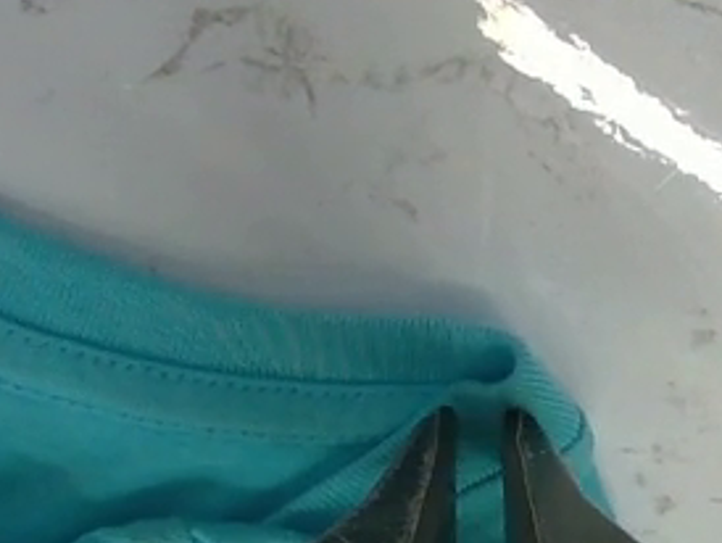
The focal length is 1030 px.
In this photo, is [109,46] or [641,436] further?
[641,436]

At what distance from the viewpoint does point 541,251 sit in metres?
0.145

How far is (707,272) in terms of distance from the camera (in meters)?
0.147

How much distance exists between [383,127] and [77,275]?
4.5 cm

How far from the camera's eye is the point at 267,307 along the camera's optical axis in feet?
0.479

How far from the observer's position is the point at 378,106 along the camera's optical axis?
0.138 metres

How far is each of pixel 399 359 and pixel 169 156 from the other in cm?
4.2

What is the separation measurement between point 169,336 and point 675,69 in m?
0.078

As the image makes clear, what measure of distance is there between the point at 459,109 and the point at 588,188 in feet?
0.071

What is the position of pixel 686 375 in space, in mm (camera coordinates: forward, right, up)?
(153, 50, -16)

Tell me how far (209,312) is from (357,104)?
0.114 feet

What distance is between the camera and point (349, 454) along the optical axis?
152mm

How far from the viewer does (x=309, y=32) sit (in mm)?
135

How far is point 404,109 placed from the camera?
13.8 cm

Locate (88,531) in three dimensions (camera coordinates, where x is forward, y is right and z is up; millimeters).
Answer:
(155, -39, -38)

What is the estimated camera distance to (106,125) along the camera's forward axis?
0.455 ft

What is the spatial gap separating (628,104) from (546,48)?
0.045ft

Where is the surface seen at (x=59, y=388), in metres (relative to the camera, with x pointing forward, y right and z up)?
(0.146, -0.041, -0.016)

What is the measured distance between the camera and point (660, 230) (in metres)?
0.145
